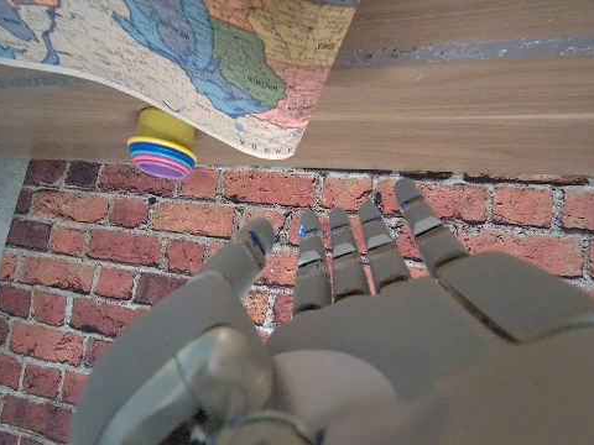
The surface at (103, 110) vs the surface at (437, 168): is the first one nearer the camera?
Options: No | Yes
Answer:
Yes
How far apart are the surface at (475, 42) and the surface at (437, 168) in real space, point to point?
Options: 26.3 centimetres | 6.4 centimetres | 13.0 centimetres
Answer:
26.3 centimetres
Camera-to-surface at (230, 393) range?
Options: 8.4 centimetres | 3.2 centimetres | 5.2 centimetres
Answer:
5.2 centimetres
I want to know how far the surface at (531, 202) is from the camera.
Options: 71.4 centimetres | 43.3 centimetres
Answer:
43.3 centimetres
Need to know how much deeper the surface at (40, 406) is than the surface at (321, 151).
Options: 14.0 centimetres | 22.6 centimetres
Answer:
14.0 centimetres
What's the z-distance of the surface at (475, 42) from the camera?
Options: 20.9 centimetres | 11.4 centimetres
Answer:
20.9 centimetres
Next, the distance between the surface at (103, 110) and the surface at (40, 406).
Options: 135.1 centimetres | 38.9 centimetres | 58.9 centimetres | 89.2 centimetres
Answer:
58.9 centimetres
